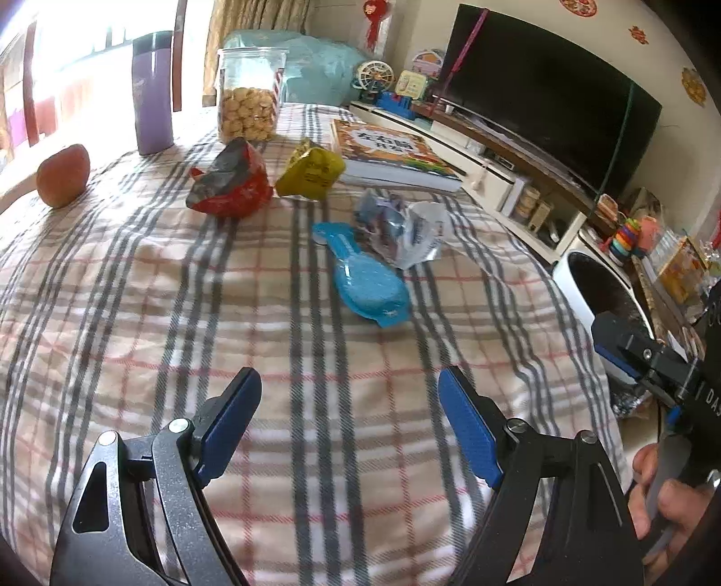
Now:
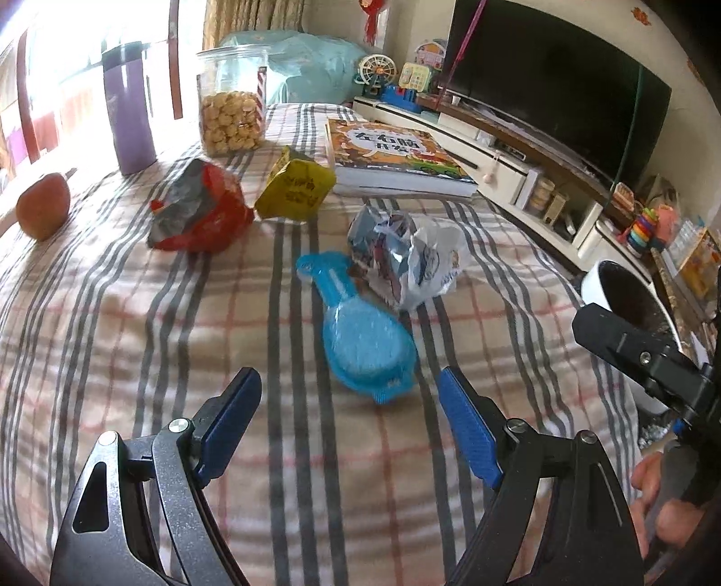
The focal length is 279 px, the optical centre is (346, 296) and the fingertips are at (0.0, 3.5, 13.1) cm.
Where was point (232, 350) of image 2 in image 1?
[260, 290]
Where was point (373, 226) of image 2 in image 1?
[375, 203]
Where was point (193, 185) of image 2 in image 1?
[229, 159]
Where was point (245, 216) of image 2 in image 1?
[267, 192]
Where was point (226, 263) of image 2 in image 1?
[251, 227]
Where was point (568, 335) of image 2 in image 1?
[537, 303]
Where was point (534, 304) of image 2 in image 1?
[507, 276]
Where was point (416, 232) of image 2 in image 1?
[410, 206]
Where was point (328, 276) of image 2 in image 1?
[338, 239]
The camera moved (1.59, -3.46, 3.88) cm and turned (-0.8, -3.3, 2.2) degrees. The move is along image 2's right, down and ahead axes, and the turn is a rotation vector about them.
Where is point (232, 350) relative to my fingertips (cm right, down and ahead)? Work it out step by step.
Same point in image 1: (260, 290)
Lens distortion: too large to triangulate
Depth by eye ≈ 14.2 cm
Right of the camera ≈ -6.3 cm
Down from the camera ≈ 3.0 cm
Offset = (right, down, depth) − fingertips = (-6.3, 3.0, 14.2) − (0.0, 3.5, 13.1) = (-6.3, -0.5, 1.1) cm
Between the fingers? no
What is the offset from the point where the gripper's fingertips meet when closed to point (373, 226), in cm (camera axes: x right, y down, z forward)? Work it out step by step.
Same point in image 1: (375, 203)
Lens distortion: too large to triangulate
Depth by eye ≈ 17.0 cm
Right of the camera = (x − centre x) × depth / focal length = (373 − 346) × 17.0 / 279 = 1.6 cm
Down from the camera = (y − centre y) × depth / focal length = (226 − 296) × 17.0 / 279 = -4.3 cm
Offset = (right, down, depth) − fingertips = (1.6, -4.3, 17.0) − (0.0, 3.5, 13.1) = (1.6, -7.8, 3.9) cm
Between the fingers? no
